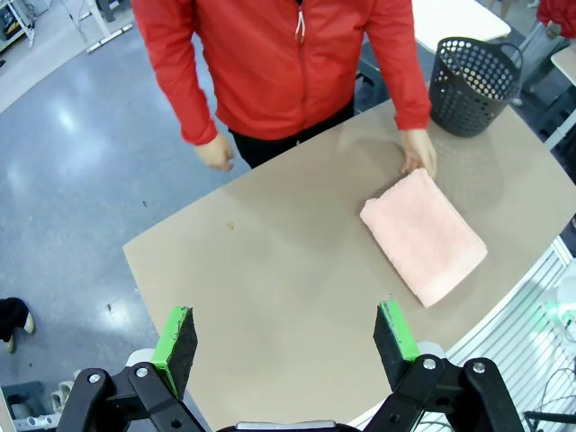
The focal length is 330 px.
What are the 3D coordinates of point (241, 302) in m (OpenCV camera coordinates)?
(-0.096, 0.171, 0.663)

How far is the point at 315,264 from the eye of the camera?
0.689 m

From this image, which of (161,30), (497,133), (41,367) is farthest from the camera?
(41,367)

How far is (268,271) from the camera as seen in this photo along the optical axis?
68.6cm

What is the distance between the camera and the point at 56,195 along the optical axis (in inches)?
70.35

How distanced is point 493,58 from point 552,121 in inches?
73.53

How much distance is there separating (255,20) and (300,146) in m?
0.359

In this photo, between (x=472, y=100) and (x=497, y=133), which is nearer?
(x=472, y=100)

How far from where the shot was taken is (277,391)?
59.3 cm

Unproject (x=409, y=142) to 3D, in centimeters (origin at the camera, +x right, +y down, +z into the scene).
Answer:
(28.1, -18.0, 70.1)

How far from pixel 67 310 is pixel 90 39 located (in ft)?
8.575

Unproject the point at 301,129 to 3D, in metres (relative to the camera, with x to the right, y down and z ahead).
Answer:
(0.035, -0.243, 0.840)

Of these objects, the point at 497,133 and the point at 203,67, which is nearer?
the point at 497,133

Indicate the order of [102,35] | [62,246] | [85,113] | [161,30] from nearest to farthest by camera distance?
[161,30], [62,246], [85,113], [102,35]

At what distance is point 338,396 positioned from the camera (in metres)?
0.584

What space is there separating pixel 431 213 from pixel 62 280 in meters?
1.893

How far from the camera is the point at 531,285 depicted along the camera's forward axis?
2.553ft

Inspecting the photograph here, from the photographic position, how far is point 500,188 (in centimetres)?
73.9

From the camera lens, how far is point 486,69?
74.9 centimetres

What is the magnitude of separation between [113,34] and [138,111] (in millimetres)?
1232

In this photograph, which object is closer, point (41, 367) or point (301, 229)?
point (301, 229)

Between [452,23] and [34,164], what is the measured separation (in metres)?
2.736

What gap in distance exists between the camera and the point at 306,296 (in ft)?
2.177
